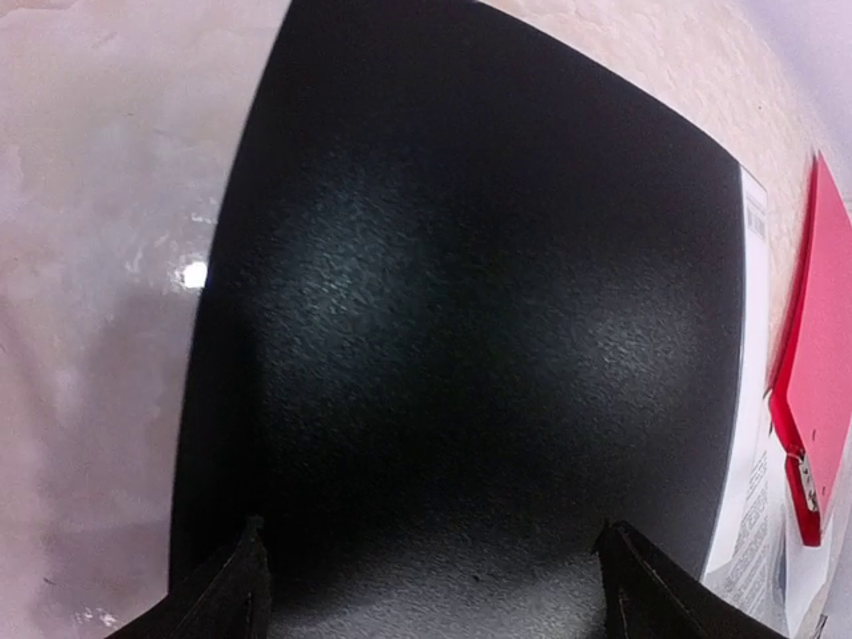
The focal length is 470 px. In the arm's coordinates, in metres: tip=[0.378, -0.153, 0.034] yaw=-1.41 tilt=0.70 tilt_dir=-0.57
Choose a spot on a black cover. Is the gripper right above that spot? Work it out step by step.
Black cover: pixel (466, 293)
Going straight down, the gripper lands at: (388, 521)
Offset right in the image ≈ 0.025 m
Offset up in the image ≈ 0.059 m
Image right, in the arm's axes = (cos(yaw), sin(yaw)) = (cos(-1.41), sin(-1.41)) = (0.160, -0.987)
Image up, in the arm's axes = (-sin(yaw), cos(yaw)) = (0.987, 0.160)
Move = offset right × image right + offset up × image up = 0.025 × (0.160, -0.987) + 0.059 × (0.987, 0.160) = (0.062, -0.015) m
Goal = tip + move = (0.378, -0.153) + (0.062, -0.015) = (0.440, -0.168) m
Length of the move = √(0.062² + (-0.015)²) = 0.064 m
Lined up (within 0.02 m)? 0.064 ≥ 0.02, so no
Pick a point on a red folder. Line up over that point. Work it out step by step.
Red folder: pixel (819, 400)
Going straight down, the gripper lands at: (388, 521)
Offset right in the image ≈ 0.336 m
Offset up in the image ≈ -0.006 m (measured parallel to the ground, though from here the point appears above the landing spot)
Image right, in the arm's axes = (cos(yaw), sin(yaw)) = (cos(-1.41), sin(-1.41)) = (0.160, -0.987)
Image up, in the arm's axes = (-sin(yaw), cos(yaw)) = (0.987, 0.160)
Move = offset right × image right + offset up × image up = 0.336 × (0.160, -0.987) + (-0.006) × (0.987, 0.160) = (0.048, -0.333) m
Goal = tip + move = (0.378, -0.153) + (0.048, -0.333) = (0.426, -0.486) m
Length of the move = √(0.048² + (-0.333)²) = 0.336 m
Already lined up (within 0.02 m)? 0.336 ≥ 0.02, so no
